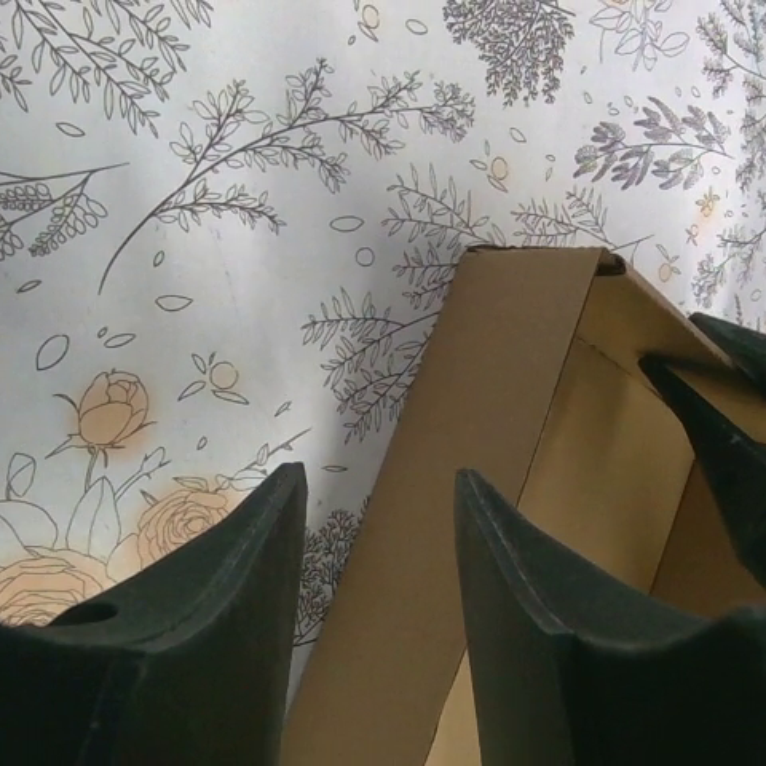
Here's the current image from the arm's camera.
(1) remaining fingertip advance to the box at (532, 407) in cm?
Solution: 3.4cm.
(2) Must the jaws be moved left so they line up with the box? (Y/N)
Solution: N.
